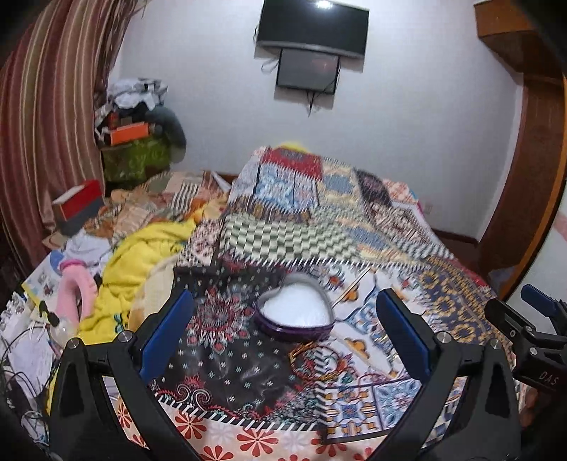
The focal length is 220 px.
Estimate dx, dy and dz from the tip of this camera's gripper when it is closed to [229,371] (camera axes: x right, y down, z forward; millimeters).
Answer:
(-60, 122, 67)

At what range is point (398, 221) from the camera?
2.316 ft

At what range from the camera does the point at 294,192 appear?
720 millimetres

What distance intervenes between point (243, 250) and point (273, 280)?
80mm

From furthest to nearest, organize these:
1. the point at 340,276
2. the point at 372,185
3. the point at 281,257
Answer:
the point at 372,185, the point at 281,257, the point at 340,276

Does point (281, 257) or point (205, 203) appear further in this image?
point (205, 203)

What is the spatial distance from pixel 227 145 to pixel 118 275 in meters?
1.415

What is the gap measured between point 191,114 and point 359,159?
4.404ft

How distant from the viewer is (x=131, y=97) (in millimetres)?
1035

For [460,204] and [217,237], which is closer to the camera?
[217,237]

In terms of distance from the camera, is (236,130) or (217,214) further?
(236,130)

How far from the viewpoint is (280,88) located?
50.96 inches

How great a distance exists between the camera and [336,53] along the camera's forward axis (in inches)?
41.92

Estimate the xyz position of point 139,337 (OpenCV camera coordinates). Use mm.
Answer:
(-56, 42, 62)

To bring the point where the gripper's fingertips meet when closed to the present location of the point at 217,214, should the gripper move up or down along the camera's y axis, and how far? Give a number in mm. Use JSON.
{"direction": "up", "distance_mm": 76}

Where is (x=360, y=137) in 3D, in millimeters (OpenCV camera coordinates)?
(556, -668, 1427)

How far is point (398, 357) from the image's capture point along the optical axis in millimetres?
228

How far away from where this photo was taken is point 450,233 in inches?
68.45

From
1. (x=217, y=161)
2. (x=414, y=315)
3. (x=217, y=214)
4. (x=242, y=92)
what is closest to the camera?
(x=414, y=315)

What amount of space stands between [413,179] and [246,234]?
165.3 centimetres

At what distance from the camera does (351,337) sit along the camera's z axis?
0.850ft

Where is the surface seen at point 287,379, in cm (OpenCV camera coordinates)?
(0.3, 16.5, 19.7)

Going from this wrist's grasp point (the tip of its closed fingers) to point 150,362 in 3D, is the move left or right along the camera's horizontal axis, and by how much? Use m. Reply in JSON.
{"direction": "left", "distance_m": 0.050}

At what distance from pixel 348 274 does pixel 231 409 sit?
0.259 meters

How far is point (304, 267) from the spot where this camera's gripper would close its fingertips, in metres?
0.226

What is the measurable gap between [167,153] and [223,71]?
0.786 metres

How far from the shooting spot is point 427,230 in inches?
26.88
